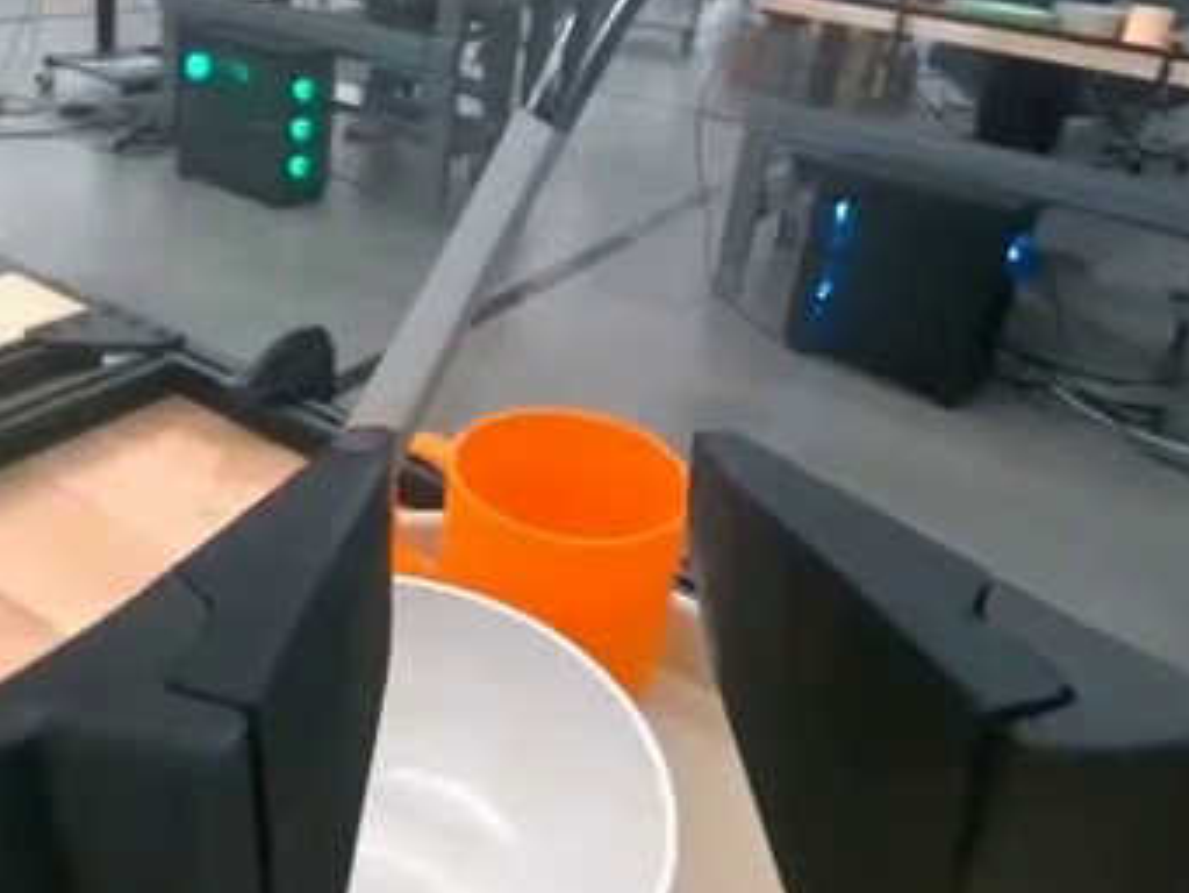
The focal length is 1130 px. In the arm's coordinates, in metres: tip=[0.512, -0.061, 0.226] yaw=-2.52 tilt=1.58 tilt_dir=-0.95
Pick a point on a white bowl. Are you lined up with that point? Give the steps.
White bowl: pixel (496, 762)
Where the gripper would land, going straight down: below the image
Offset right in the image ~ 0.015 m
Offset up in the image ~ 0.149 m
Image right, in the arm's axes = (cos(yaw), sin(yaw)) = (cos(-2.52), sin(-2.52)) = (-0.813, -0.582)
Image up, in the arm's axes = (-sin(yaw), cos(yaw)) = (0.582, -0.813)
Move = offset right * image right + offset up * image up = 0.015 * (-0.813, -0.582) + 0.149 * (0.582, -0.813) = (0.075, -0.130) m
Target = tip + move = (0.512, -0.061) + (0.075, -0.130) = (0.587, -0.191) m
Length of the move = sqrt(0.075**2 + (-0.130)**2) = 0.150 m
Lined up (within 0.02 m)? 0.150 >= 0.02, so no
